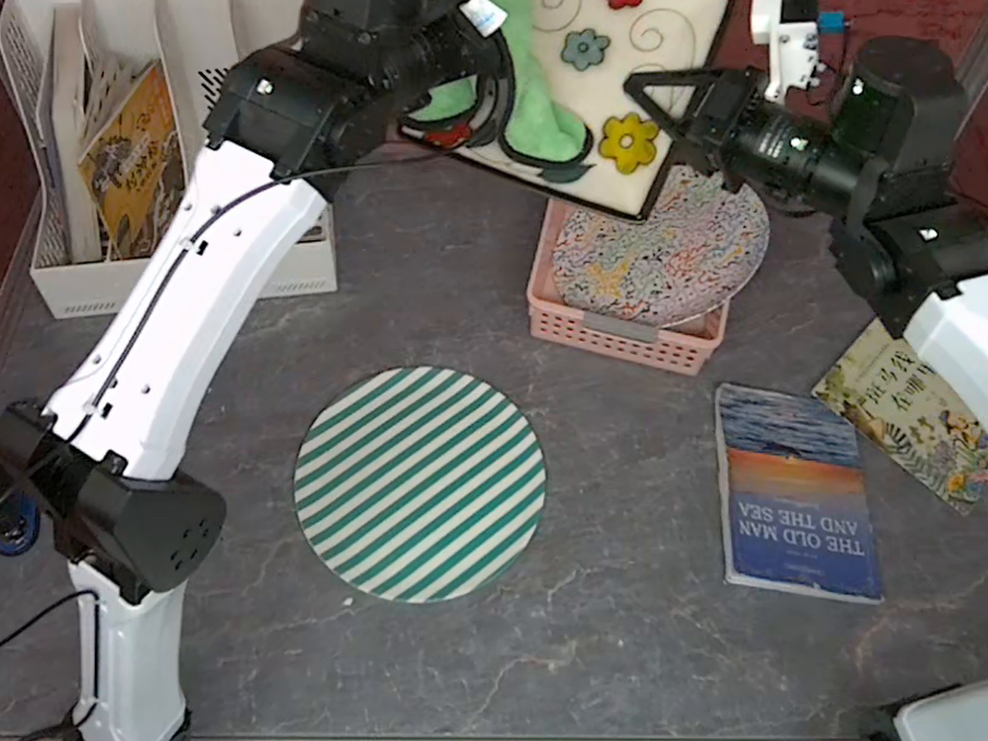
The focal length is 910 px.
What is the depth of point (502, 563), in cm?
87.7
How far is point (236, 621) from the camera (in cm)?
84.7
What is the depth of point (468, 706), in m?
0.805
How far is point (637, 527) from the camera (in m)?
0.906
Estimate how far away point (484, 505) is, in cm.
91.5
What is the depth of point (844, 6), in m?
1.107
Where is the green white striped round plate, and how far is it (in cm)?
(415, 484), 92.9 cm
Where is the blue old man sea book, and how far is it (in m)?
(794, 465), 0.936 m
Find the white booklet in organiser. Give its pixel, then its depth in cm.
(66, 91), 94.8 cm
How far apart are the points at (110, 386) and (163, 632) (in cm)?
21.3
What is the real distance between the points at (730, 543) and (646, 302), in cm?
26.8
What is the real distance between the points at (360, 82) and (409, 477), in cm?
53.5
